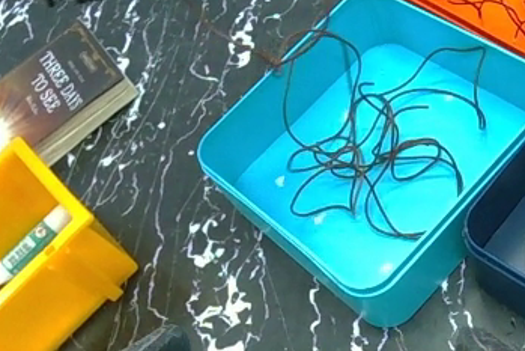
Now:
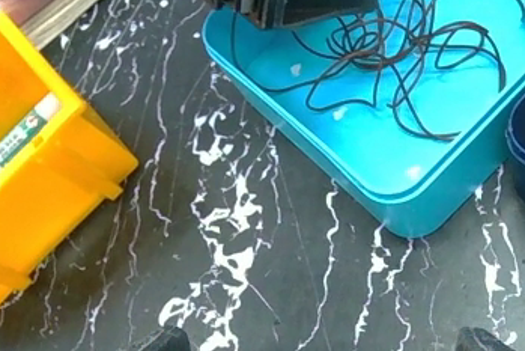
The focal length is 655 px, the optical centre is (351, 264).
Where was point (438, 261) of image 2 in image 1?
[411, 347]
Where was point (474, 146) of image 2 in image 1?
[438, 244]
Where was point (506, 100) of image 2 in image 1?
[464, 202]
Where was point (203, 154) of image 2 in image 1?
[197, 257]
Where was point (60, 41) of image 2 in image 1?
[67, 159]
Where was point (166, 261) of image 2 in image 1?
out of view
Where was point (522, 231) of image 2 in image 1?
[485, 318]
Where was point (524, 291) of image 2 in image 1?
out of view
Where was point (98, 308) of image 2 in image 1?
out of view
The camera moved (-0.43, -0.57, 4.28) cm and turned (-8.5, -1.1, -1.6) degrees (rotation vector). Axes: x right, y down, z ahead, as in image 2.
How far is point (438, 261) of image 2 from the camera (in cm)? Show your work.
Match in image 1: (411, 347)
Lens distortion: small
Corrected for the turn = (411, 347) rotated by (8.5, 1.1, 1.6) degrees = (422, 251)
Shift in x = 422 - 438 = -16 px
Pixels from centre = 422 - 351 = 71 px
Depth = (focal length * move right - pixels from centre * move ahead) / shift = (655 * (-0.43) - 71 * 4.28) / (-16) = (-281.65 - 303.88) / (-16) = -585.53 / (-16) = 36.6 cm
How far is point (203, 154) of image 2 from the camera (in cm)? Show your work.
Match in image 1: (197, 257)
Lens distortion: small
Corrected for the turn = (197, 257) rotated by (8.5, 1.1, 1.6) degrees = (210, 155)
Shift in x = 210 - 203 = 7 px, too small to triangulate
Depth ~ 44.1 cm
